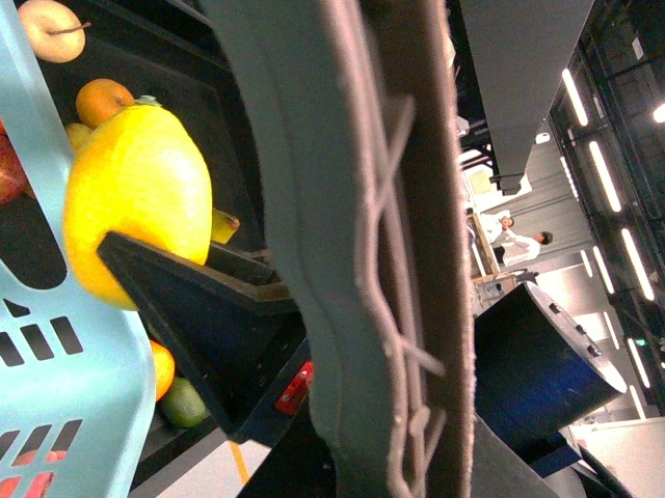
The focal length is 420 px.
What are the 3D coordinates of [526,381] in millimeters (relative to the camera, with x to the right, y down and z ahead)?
(73, 48, 154)

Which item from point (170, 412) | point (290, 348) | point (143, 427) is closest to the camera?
point (290, 348)

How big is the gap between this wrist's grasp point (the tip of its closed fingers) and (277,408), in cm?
4.2

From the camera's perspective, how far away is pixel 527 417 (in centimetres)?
15.8

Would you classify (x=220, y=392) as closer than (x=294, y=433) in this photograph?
No

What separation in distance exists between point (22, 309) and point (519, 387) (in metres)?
0.26

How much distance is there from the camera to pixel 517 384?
0.15 m

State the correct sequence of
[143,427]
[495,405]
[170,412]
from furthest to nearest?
[170,412] → [143,427] → [495,405]

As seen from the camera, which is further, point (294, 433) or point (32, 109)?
point (32, 109)

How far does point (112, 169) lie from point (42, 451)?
0.542 feet

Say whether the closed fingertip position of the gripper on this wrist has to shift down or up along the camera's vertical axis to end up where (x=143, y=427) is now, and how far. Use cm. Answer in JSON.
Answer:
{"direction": "down", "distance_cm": 7.3}

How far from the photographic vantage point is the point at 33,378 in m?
0.23

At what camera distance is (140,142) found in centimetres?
13.8

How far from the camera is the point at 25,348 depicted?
0.23 meters

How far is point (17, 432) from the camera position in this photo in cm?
22.2

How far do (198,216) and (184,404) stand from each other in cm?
49.5

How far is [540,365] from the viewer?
156 mm

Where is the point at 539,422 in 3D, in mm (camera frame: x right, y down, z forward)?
(80, 65, 157)

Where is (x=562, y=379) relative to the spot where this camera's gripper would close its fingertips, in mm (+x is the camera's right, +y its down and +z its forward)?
(76, 25, 49)

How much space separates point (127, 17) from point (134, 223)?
0.70 metres

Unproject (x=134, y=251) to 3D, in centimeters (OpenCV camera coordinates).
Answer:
(-6.1, 0.0, 12.8)

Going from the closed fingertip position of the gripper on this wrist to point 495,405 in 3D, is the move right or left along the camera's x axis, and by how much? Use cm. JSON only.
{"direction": "right", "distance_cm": 5.4}

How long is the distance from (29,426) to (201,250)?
0.540 ft

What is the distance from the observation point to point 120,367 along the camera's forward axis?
236 mm

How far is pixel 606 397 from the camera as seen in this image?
5.88 inches

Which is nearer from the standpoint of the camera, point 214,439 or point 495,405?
point 495,405
